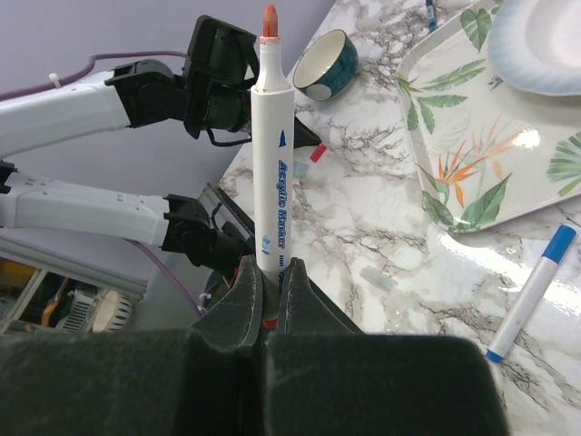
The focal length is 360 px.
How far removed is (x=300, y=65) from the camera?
0.625 meters

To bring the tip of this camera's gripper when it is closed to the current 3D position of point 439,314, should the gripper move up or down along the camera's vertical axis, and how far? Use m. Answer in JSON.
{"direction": "down", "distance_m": 0.069}

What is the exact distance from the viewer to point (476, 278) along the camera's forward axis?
32.1 cm

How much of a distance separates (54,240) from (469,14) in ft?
2.720

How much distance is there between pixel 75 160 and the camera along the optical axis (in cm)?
69.7

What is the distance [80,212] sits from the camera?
1.484 feet

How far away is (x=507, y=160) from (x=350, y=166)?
0.210 m

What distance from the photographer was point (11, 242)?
0.678 metres

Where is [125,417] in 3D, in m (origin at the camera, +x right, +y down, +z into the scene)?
(-0.014, 0.017, 0.030)

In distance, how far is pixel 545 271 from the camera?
0.913 feet

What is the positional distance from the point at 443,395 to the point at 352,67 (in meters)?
0.597

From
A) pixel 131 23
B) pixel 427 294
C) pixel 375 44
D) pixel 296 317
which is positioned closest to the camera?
pixel 296 317

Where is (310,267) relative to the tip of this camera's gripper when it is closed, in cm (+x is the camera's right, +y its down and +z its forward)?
(3.0, 4.4, 33.2)

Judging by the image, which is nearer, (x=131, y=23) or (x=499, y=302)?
(x=499, y=302)

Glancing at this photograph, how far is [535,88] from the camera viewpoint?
304 mm

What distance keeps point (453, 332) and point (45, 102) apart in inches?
18.51

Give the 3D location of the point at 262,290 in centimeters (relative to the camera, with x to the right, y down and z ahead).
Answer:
(-0.9, 2.0, 10.4)

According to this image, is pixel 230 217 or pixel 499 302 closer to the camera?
pixel 499 302

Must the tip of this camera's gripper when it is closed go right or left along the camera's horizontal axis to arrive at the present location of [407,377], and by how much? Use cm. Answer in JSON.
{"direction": "right", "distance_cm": 1.6}

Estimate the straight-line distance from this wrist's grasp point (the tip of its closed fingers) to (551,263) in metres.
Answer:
0.246

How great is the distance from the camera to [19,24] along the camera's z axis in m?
0.583

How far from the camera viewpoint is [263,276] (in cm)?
12.2

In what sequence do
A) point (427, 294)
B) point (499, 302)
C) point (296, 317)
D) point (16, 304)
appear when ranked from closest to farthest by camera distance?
1. point (296, 317)
2. point (499, 302)
3. point (427, 294)
4. point (16, 304)

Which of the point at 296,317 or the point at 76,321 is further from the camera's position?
the point at 76,321

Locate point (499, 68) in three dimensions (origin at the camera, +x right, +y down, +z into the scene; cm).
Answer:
(19.9, -14.5, 33.9)

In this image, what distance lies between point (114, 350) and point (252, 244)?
569mm

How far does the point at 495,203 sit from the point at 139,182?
0.685 meters
